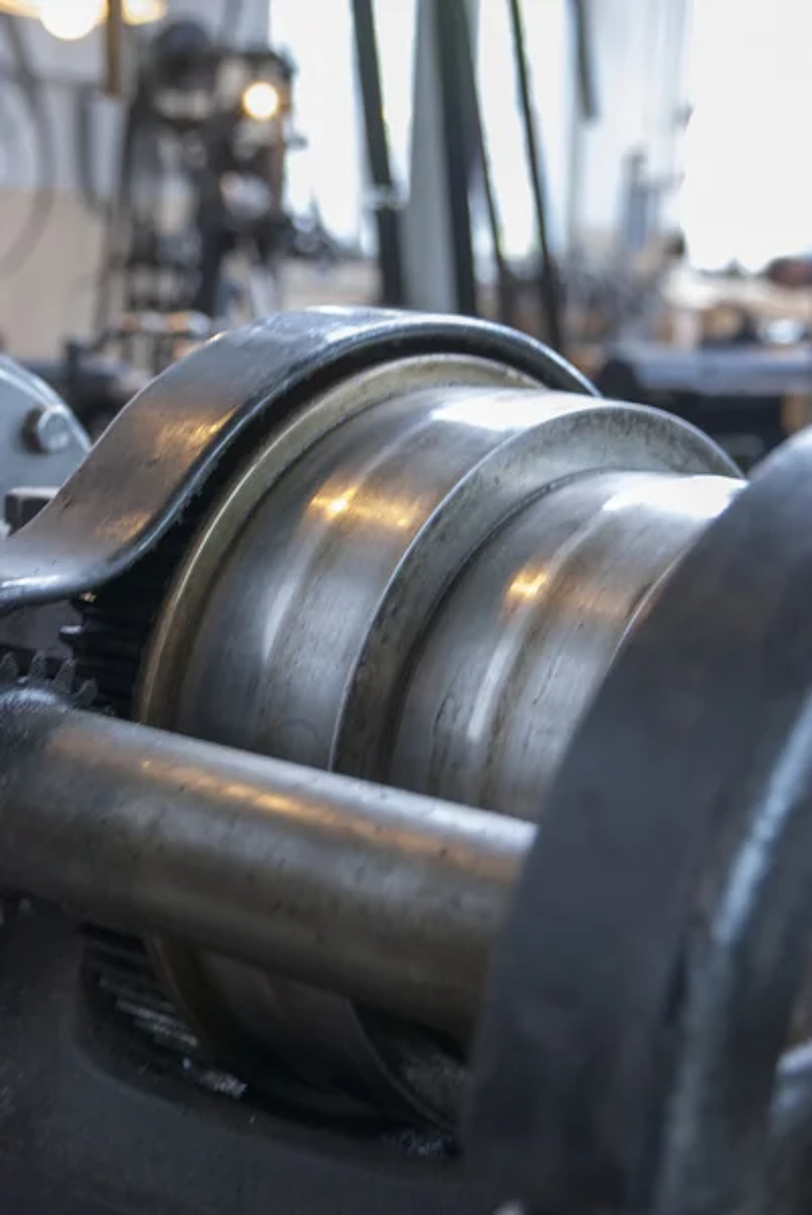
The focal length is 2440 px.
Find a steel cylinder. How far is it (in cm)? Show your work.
Location: (418, 612)
Edges: (169, 983), (563, 393)
Size in the image = √((563 - 169)² + (983 - 393)²) = 709 px
Actual size ≈ 21.0 cm
Distance from the camera = focal length × actual size / size in the image = 2440 × 21.0 / 709 = 72.3 cm
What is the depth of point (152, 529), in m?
0.72
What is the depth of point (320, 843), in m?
0.67
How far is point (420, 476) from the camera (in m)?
0.73
